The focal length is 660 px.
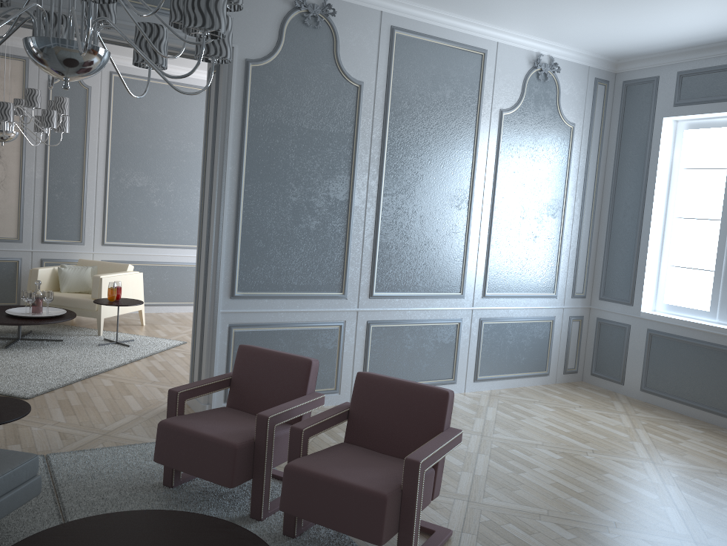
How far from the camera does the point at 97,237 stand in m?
7.01

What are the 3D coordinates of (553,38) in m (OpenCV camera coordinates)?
(1.43, -1.77, 4.95)

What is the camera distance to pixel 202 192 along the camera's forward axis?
13.5 feet

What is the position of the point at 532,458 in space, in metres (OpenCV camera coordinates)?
(0.97, 1.07, 3.80)

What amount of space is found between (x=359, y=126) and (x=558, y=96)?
1.87 m

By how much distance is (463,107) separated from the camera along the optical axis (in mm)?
4771

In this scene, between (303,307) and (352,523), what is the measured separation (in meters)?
2.07

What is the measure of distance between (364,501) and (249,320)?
198cm

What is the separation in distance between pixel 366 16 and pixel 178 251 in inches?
162

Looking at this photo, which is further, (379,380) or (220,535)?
(379,380)

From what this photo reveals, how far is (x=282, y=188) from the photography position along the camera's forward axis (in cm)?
412

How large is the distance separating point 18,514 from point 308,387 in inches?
51.0

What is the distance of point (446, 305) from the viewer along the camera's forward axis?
16.1 feet

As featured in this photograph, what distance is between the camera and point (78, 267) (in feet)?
21.3

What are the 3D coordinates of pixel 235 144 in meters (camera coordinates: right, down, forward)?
(-0.77, -0.77, 3.92)

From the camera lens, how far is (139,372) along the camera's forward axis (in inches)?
195

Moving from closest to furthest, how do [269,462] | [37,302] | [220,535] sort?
[220,535] < [269,462] < [37,302]

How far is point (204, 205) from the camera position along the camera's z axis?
13.4 ft

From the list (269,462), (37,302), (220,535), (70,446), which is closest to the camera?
(220,535)

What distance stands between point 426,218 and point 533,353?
161cm

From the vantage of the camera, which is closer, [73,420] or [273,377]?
[273,377]

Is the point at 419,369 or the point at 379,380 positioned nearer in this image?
the point at 379,380

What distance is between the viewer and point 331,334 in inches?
174
